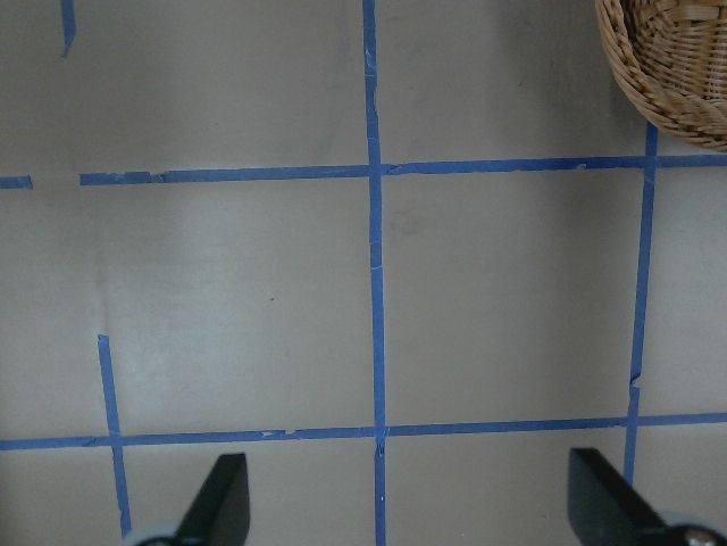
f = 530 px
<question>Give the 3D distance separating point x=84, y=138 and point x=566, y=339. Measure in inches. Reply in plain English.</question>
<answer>Approximately 17.6 inches.</answer>
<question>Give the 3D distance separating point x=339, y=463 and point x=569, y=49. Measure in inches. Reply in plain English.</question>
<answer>Approximately 16.2 inches.</answer>
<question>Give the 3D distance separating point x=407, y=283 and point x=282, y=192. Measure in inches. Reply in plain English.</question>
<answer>Approximately 5.2 inches.</answer>
